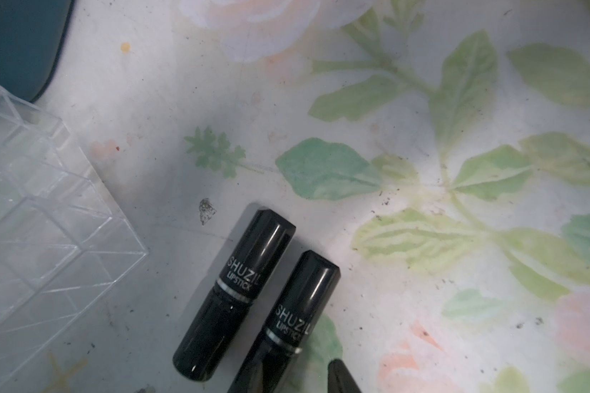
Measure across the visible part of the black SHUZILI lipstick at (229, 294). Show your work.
Real span ≈ 1.9 cm
Edge pixels: (214, 285), (250, 306)
Apparent span = √((250 − 214)² + (306 − 285)²) = 42 px
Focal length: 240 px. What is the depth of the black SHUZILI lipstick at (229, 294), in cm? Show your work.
Depth = focal length × real span ÷ apparent span = 240 × 1.9 ÷ 42 = 10.9 cm
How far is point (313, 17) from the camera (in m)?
0.132
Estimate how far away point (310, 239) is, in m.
0.121
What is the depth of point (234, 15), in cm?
13.6
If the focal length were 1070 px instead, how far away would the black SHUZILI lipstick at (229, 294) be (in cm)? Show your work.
Depth = focal length × real span ÷ apparent span = 1070 × 1.9 ÷ 42 = 48.4 cm
